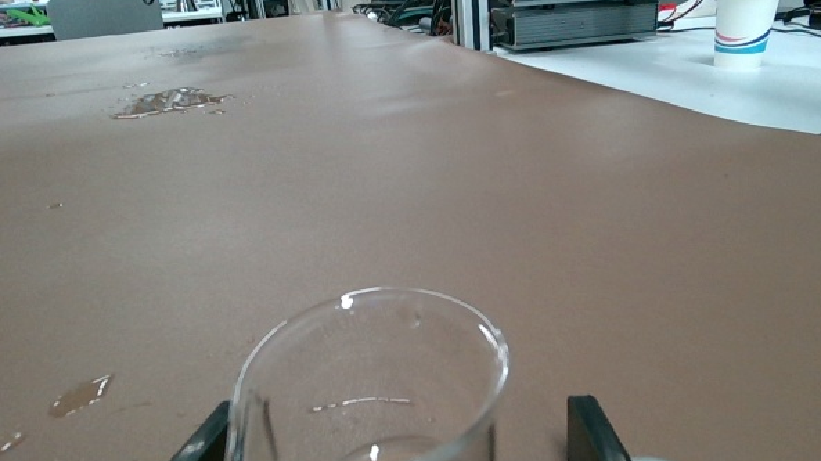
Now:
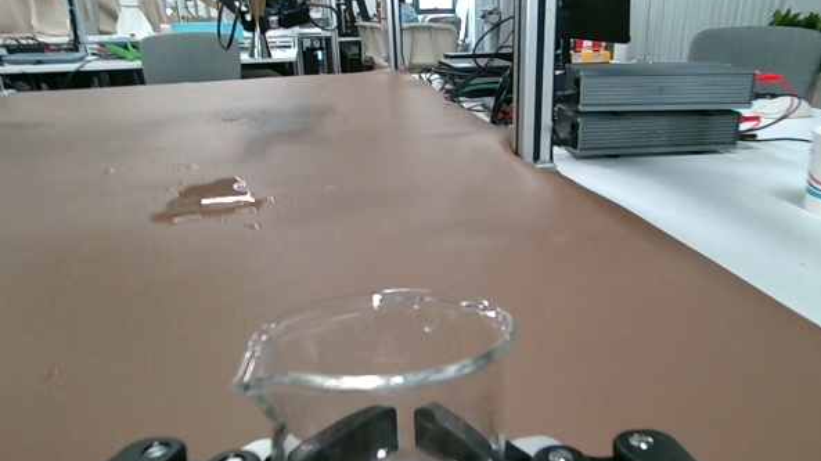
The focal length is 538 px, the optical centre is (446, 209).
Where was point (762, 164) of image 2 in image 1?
[678, 44]
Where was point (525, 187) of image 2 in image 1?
[469, 65]
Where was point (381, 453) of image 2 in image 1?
moved
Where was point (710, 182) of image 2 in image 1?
[635, 57]
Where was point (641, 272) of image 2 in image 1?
[578, 104]
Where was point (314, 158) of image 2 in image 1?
[263, 69]
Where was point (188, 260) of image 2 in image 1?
[159, 137]
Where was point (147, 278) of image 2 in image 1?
[122, 150]
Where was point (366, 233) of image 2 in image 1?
[326, 106]
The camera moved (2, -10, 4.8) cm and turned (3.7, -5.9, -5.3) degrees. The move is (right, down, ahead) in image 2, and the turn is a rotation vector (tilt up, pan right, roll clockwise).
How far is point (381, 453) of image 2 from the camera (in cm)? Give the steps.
Same point in image 1: it moved, so can't triangulate
Estimated depth ≈ 10.5 cm
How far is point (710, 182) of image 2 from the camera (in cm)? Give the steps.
Same point in image 1: (635, 57)
Lens distortion: small
Without the rotation = (635, 57) rotated by (-3.7, 5.9, 5.3) degrees = (709, 109)
Parallax in y = 109 - 182 = -73 px
Pixels from centre = 109 - 209 = -100 px
Depth = (focal length × move down - pixels from centre × move ahead) / parallax = (538 × (-10) - (-100) × 4.8) / (-73) = (-5380 - (-480)) / (-73) = -4900 / (-73) = 67.1 cm
